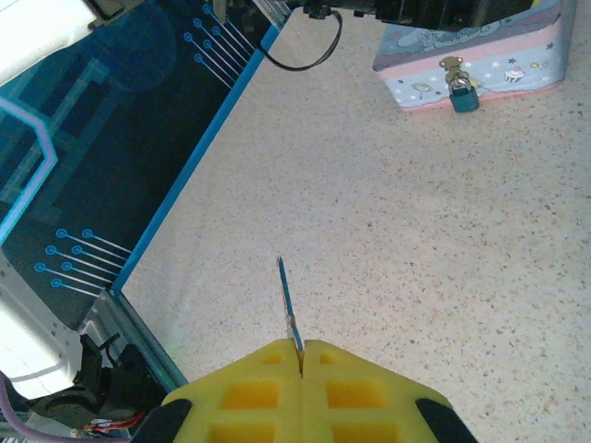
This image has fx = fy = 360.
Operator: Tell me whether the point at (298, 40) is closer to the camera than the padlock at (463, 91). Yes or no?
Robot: no
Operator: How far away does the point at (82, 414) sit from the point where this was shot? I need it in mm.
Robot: approx. 426 mm
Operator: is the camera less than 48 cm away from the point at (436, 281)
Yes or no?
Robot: yes
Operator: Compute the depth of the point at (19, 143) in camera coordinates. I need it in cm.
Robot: approx. 61.4 cm
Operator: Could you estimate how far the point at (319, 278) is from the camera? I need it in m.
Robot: approx. 0.418 m
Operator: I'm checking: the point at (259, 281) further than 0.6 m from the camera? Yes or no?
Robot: no
